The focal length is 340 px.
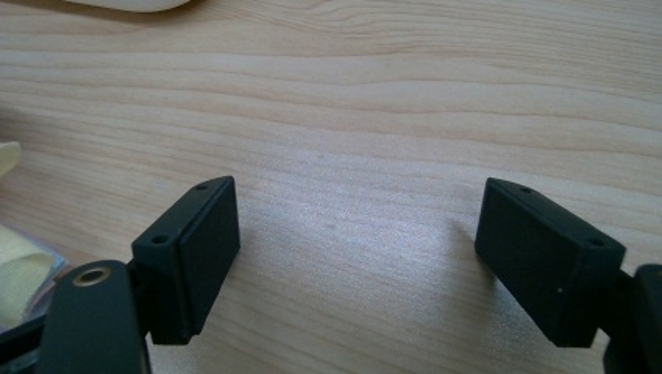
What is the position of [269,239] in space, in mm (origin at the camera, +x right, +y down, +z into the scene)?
(-18, 16, 102)

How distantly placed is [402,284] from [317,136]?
0.057 metres

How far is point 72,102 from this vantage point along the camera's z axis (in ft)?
0.417

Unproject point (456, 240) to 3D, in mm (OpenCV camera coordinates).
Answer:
(38, 16, 102)

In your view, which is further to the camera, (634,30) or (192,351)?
(634,30)

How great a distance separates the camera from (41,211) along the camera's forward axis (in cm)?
10.6

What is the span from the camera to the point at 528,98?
129 mm

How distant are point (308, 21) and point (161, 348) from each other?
0.446 feet

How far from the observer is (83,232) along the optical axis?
10.3cm

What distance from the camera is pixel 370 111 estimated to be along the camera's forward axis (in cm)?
12.6

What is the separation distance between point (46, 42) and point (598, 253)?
0.201m

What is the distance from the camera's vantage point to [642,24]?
0.495ft

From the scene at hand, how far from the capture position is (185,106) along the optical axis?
4.98 inches

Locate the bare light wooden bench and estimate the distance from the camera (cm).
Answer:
(352, 100), 12.8 cm

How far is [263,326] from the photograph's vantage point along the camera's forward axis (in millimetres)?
91

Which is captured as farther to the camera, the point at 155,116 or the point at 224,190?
the point at 155,116

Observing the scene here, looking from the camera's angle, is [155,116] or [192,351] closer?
[192,351]
